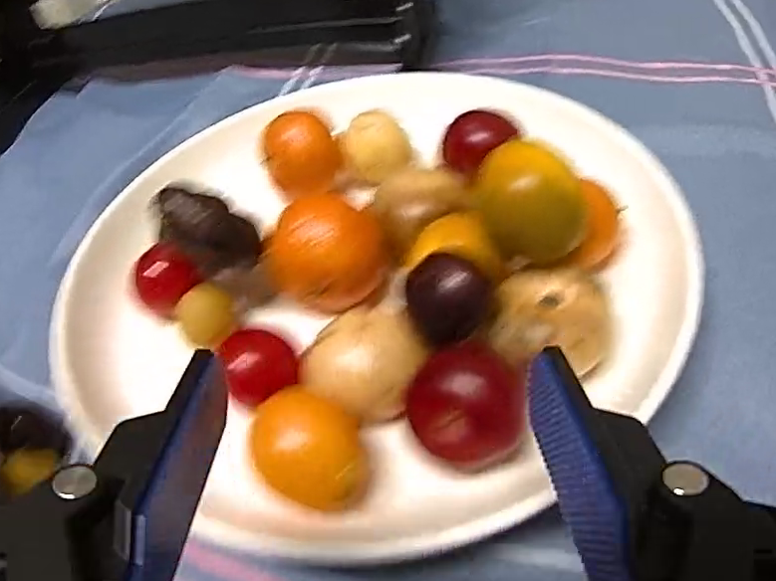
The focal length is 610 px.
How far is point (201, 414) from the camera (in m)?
0.099
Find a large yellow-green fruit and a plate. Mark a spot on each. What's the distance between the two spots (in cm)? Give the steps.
Large yellow-green fruit: pixel (528, 198), depth ≈ 19.2 cm
Plate: pixel (668, 254), depth ≈ 20.9 cm
Offset in the image plane ≈ 6.3 cm
Depth offset = 20.9 − 19.2 = 1.7 cm
Straight-line distance = √(offset in the image plane² + depth offset²) = √(6.3² + 1.7²) = 6.5 cm
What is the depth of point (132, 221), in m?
0.279
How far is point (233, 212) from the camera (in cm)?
22.2
